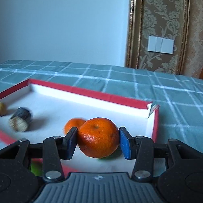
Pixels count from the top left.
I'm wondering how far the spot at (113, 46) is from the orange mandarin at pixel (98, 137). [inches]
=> 32.4
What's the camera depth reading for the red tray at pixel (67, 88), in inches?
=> 13.6
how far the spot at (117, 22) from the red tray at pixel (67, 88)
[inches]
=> 25.4
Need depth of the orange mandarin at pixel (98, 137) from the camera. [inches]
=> 4.9
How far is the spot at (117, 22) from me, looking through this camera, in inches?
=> 31.3
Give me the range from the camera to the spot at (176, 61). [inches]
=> 34.4
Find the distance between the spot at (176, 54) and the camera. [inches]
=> 33.4
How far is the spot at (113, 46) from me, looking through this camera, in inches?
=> 34.0
